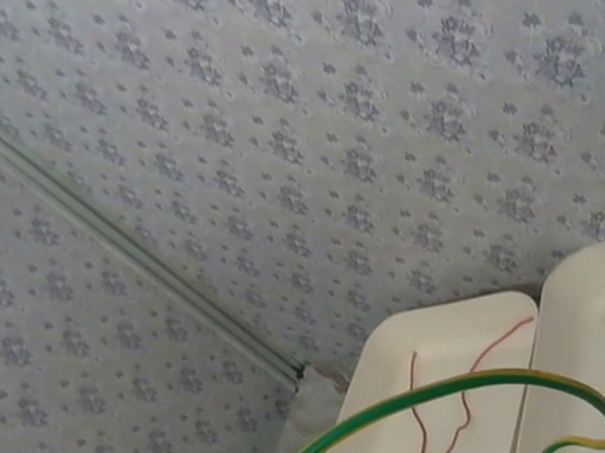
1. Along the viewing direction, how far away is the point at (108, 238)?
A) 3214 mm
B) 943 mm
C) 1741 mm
B) 943 mm
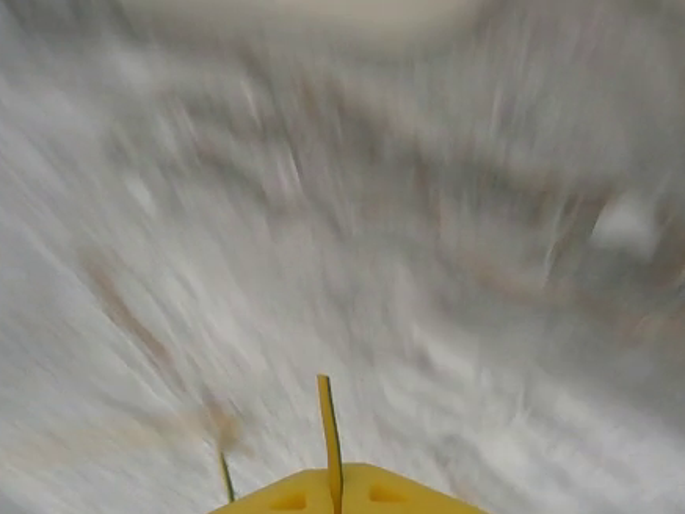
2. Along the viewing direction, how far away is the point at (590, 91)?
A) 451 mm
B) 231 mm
B) 231 mm
